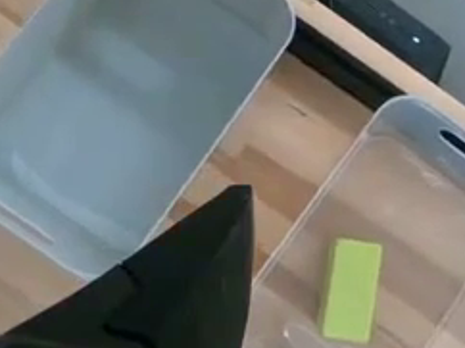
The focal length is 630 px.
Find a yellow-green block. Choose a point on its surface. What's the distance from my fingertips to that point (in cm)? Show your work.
Where the fingertips would meet: pixel (376, 208), depth ≈ 10.9 cm
Yellow-green block: pixel (348, 304), depth ≈ 38.6 cm
Ahead = object depth - fingertip depth = 38.6 - 10.9 = 27.7 cm
Right of the fingertips ≈ 1.0 cm
Down from the fingertips ≈ 10.7 cm
Distance = √(ahead² + right² + down²) = √(27.7² + 1.0² + 10.7²) = 29.7 cm
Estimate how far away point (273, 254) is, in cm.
42.0
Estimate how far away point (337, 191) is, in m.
0.435
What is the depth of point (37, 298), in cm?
39.3
